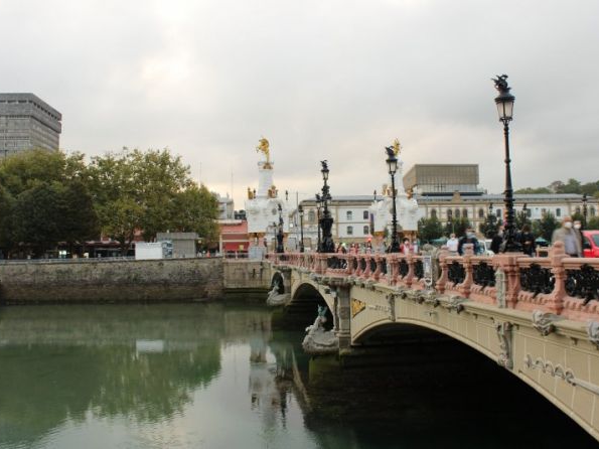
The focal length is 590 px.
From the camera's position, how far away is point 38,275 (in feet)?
159

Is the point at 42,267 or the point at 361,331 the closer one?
the point at 361,331

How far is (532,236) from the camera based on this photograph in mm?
11563

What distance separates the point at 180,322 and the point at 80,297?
15.2 metres

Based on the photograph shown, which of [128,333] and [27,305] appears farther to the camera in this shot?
[27,305]

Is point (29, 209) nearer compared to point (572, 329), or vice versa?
point (572, 329)

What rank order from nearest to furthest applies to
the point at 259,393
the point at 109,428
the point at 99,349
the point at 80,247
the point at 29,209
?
the point at 109,428, the point at 259,393, the point at 99,349, the point at 29,209, the point at 80,247

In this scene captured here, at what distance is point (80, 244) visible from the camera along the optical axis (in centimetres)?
6142

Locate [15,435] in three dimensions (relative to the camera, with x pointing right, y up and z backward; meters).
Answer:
(-7.55, -5.61, -15.86)

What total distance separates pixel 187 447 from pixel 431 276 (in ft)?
25.4

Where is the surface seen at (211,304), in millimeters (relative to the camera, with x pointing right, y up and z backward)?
(-6828, -6243, -46353)

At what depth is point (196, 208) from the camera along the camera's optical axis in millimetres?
58888

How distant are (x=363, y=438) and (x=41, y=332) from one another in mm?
25728

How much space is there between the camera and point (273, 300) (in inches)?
1416

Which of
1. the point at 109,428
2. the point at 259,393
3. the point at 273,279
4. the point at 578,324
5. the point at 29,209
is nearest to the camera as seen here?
the point at 578,324

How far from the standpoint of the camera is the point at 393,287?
42.9ft

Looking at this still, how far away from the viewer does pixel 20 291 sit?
48.4 meters

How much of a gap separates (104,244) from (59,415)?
56233 mm

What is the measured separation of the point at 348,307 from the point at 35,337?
20.9 meters

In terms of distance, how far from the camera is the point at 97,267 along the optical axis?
4883 cm

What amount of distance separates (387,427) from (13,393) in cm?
1317

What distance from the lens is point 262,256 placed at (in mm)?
49722

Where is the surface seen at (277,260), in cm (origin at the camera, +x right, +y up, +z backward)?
(-143, -232, -3845)
